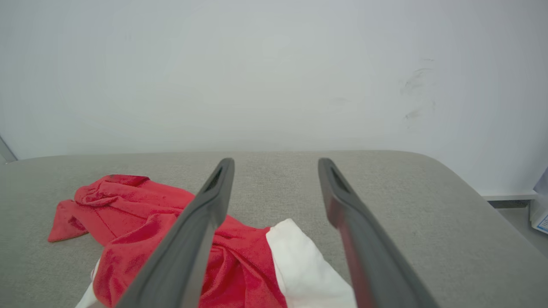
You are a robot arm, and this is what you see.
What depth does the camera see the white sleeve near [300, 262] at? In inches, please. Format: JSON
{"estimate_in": 7.2}
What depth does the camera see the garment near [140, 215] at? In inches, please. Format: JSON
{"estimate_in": 10.4}
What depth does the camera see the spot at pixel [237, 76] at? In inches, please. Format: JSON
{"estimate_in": 21.5}
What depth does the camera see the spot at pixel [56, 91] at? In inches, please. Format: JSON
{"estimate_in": 23.5}
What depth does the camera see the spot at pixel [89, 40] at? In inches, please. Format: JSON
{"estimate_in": 20.6}
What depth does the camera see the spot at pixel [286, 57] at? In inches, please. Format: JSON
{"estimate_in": 20.4}
